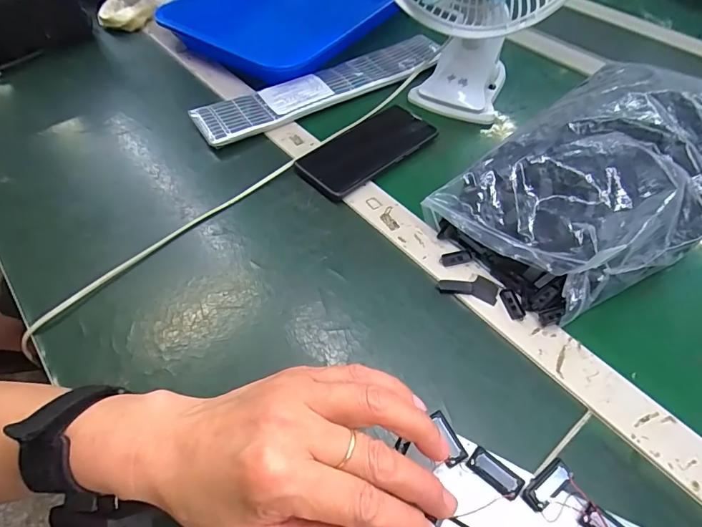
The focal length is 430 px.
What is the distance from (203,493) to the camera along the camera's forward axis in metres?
0.186

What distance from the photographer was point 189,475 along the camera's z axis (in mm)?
194

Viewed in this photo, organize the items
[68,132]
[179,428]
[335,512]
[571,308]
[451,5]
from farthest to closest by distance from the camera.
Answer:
[68,132], [451,5], [571,308], [179,428], [335,512]

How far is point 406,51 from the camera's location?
59.4cm

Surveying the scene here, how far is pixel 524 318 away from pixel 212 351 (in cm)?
25.9

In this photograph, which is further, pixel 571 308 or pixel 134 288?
pixel 134 288

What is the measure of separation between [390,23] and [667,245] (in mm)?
534

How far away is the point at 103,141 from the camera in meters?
0.509

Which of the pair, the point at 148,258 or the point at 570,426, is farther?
the point at 148,258

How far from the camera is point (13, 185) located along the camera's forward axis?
0.465 metres

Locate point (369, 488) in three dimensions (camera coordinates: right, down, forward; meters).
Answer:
(0.008, 0.098, 0.187)

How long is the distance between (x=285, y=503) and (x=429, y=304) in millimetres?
231

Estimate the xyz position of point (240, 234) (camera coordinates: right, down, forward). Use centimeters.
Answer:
(-10.7, -2.8, 41.5)

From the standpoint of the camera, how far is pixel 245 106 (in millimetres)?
514

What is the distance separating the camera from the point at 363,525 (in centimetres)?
18.1

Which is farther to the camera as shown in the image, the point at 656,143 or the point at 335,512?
the point at 656,143

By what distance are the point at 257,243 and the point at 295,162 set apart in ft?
0.361

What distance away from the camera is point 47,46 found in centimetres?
61.0

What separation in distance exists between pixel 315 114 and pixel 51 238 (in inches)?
12.44

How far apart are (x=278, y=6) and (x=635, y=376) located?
81.8cm

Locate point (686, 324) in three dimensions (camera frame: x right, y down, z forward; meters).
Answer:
(0.285, 0.052, 0.364)

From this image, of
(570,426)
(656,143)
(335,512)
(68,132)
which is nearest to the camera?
(335,512)

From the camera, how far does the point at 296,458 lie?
0.177 meters
